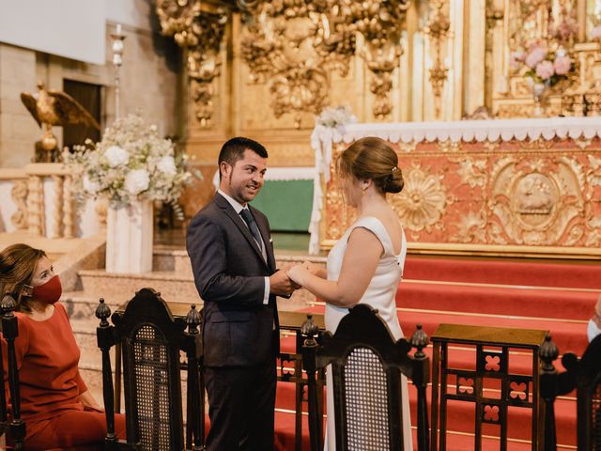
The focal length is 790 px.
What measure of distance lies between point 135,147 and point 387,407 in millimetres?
4625

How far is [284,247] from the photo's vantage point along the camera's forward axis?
8.06m

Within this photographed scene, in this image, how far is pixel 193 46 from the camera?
10516 mm

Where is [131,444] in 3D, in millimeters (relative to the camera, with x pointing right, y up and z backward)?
(-676, -880, -3170)

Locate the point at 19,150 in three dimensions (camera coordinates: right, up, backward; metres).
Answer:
(-3.17, 0.84, -8.89)

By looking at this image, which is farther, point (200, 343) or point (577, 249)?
point (577, 249)

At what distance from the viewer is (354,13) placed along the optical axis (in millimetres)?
9305

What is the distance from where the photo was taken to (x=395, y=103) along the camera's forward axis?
952 cm

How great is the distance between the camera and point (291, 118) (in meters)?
10.2

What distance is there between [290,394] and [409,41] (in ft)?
19.3

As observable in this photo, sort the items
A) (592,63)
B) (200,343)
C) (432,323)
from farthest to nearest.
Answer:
1. (592,63)
2. (432,323)
3. (200,343)

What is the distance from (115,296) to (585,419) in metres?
5.05

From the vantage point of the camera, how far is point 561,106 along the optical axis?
8180mm

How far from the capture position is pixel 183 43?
10.4 meters

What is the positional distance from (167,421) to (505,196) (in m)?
4.04

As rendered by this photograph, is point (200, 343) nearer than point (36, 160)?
Yes

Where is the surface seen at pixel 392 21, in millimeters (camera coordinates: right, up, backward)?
(1079, 2406, -9305)

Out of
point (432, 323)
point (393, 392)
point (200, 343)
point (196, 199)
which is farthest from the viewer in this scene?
point (196, 199)

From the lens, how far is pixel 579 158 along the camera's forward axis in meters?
6.12

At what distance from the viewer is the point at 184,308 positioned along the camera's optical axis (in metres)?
3.68

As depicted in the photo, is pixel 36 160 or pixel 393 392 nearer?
pixel 393 392

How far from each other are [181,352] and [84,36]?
220 inches

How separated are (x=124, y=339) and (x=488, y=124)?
161 inches
